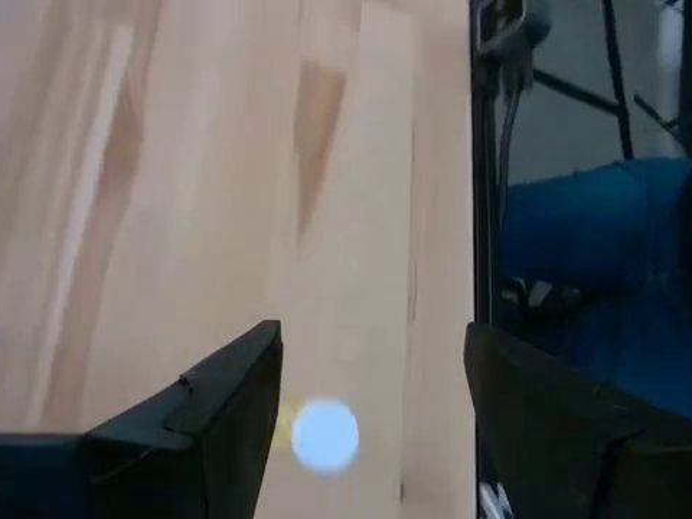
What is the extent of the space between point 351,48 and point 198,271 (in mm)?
188

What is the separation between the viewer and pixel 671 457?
5.2 centimetres

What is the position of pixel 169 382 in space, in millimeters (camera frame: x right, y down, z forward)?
(-84, 58, 219)

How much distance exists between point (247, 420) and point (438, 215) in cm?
26.1

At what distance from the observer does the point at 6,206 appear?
0.205 metres

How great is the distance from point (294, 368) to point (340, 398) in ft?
0.104

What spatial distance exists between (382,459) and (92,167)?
21.4 centimetres

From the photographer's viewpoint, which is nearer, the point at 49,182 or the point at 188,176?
the point at 49,182

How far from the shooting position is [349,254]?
279mm

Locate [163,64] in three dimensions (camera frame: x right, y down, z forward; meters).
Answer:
(-0.100, -0.107, 0.254)

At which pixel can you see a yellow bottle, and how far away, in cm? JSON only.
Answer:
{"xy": [325, 434], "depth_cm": 24.7}

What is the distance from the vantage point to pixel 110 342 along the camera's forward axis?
21.1cm

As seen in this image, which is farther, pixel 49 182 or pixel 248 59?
pixel 248 59

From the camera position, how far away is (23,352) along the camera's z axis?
0.196 metres

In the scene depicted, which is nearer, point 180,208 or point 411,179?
point 180,208

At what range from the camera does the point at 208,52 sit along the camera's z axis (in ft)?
0.881

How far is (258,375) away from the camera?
0.267 ft

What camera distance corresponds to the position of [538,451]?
77mm
